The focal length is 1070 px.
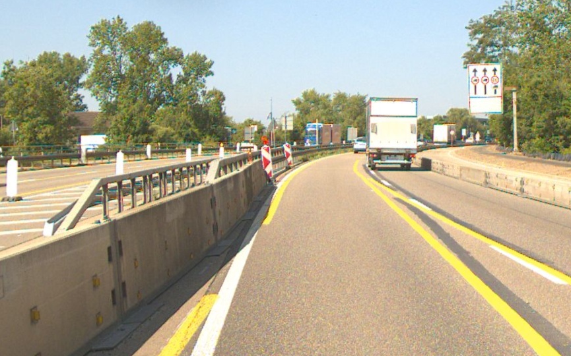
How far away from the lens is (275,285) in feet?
37.1

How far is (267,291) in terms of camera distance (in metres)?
11.0

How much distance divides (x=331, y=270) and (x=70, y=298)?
5.46m

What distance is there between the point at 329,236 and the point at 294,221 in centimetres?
309

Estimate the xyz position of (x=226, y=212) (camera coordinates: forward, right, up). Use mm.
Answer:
(16445, -896, -503)

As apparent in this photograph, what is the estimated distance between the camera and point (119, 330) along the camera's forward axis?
895cm

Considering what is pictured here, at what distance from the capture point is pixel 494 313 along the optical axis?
950 centimetres

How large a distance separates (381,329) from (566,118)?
71262 mm

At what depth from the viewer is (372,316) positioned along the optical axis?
9397mm

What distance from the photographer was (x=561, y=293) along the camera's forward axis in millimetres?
10711

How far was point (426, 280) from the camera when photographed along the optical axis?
11669mm

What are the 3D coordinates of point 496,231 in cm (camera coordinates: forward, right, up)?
(1813, 362, -88)

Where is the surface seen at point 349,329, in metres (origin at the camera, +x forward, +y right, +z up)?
(8.70, 0.52, -1.17)

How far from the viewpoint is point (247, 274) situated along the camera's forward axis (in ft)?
40.2

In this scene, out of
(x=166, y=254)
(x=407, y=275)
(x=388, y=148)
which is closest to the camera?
(x=166, y=254)

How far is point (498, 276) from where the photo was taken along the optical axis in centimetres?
1204

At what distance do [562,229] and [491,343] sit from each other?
36.2 feet

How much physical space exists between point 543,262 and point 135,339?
22.0 ft

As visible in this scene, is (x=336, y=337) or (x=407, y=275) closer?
(x=336, y=337)

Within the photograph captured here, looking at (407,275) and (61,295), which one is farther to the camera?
(407,275)

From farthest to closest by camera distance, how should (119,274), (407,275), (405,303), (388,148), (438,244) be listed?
(388,148)
(438,244)
(407,275)
(405,303)
(119,274)

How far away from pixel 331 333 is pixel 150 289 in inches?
90.1

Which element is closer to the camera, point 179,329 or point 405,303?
point 179,329
